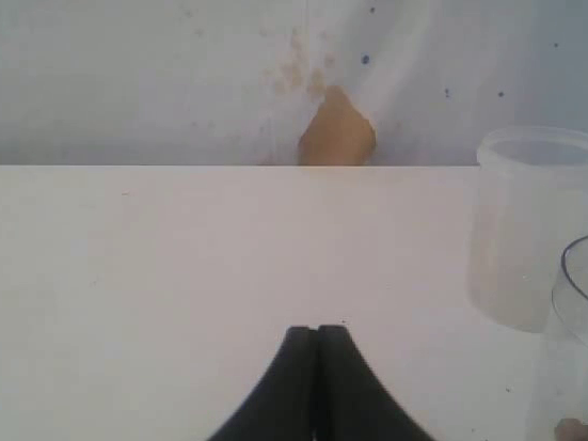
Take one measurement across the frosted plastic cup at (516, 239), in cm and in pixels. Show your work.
Physical size ≈ 15.8 cm
Edge pixels: (487, 314), (561, 130)
Size in pixels = √((561 − 487)² + (314 − 130)²) = 198 px
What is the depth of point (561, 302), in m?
0.254
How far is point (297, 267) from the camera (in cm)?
49.2
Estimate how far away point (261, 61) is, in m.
0.649
